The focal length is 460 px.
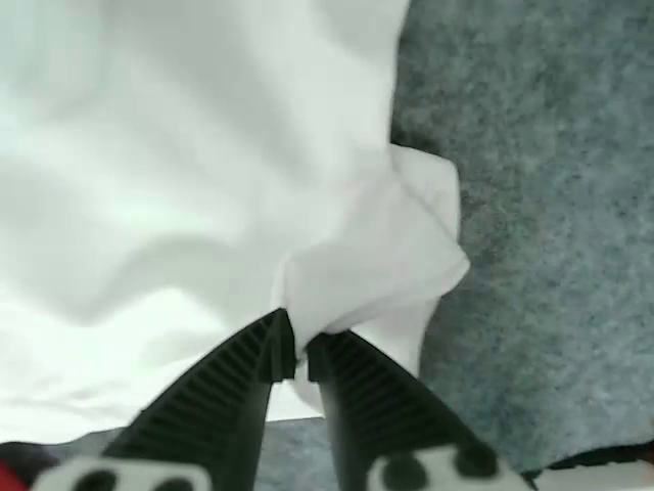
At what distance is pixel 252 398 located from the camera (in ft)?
0.318

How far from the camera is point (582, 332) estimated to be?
0.190m

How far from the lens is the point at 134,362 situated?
17.0 centimetres

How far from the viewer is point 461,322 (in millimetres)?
185

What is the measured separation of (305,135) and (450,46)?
51 mm

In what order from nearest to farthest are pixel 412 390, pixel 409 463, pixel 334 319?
pixel 409 463
pixel 412 390
pixel 334 319

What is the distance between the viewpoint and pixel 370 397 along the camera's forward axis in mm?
96

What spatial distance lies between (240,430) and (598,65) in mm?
146

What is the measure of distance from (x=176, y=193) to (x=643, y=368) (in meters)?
0.205

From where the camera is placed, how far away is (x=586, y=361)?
0.197 meters

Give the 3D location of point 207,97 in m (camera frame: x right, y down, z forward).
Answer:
(-0.035, -0.044, 0.137)

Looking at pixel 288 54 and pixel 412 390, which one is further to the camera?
pixel 288 54

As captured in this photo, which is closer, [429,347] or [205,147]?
[205,147]

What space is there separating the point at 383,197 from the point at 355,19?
0.166ft

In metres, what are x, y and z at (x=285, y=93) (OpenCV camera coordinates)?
(-0.012, -0.045, 0.136)

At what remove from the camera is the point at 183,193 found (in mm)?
148

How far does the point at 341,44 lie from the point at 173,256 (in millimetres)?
86

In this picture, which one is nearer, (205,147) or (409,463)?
(409,463)

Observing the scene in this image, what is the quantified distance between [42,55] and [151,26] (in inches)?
1.33

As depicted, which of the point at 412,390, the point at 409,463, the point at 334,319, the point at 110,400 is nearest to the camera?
the point at 409,463

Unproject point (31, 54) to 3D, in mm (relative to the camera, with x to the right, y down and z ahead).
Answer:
(-86, -56, 135)

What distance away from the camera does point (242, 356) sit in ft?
0.351

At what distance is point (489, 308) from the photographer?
18.2 centimetres
